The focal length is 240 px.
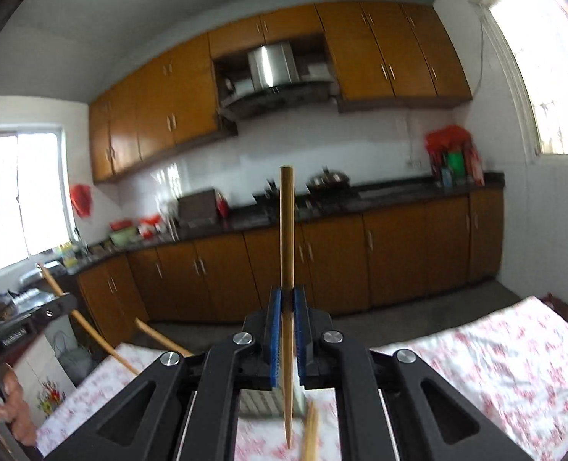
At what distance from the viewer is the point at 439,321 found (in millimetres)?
1169

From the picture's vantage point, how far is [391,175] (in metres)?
1.786

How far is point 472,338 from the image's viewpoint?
0.339 m

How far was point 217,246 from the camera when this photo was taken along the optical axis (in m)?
1.532

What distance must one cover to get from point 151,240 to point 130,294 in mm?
512

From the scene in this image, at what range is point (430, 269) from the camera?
135.3 centimetres

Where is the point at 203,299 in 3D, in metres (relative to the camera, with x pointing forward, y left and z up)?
(1.655, 0.610, -0.516)

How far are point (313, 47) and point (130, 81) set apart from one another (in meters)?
1.708

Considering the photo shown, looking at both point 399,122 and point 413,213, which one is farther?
point 399,122

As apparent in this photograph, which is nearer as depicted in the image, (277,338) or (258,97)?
(277,338)

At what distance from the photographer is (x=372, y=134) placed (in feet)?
5.719

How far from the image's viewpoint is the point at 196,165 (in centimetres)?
203.5

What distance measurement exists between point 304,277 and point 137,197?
1990 mm

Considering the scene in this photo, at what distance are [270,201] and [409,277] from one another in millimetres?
1078

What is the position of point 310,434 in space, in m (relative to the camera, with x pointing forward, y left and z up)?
(0.258, -0.039, -0.312)

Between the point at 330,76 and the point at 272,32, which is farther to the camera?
the point at 330,76

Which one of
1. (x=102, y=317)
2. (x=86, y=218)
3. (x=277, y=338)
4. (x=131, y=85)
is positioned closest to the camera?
(x=277, y=338)

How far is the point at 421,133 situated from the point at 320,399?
207.7cm

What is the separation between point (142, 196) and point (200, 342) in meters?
1.640

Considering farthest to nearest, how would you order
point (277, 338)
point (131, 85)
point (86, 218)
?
point (86, 218), point (131, 85), point (277, 338)

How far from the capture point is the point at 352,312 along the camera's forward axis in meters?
1.526

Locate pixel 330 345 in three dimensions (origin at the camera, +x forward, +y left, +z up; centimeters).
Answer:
(7.2, -1.6, -3.9)

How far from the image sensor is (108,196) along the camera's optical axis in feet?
6.910
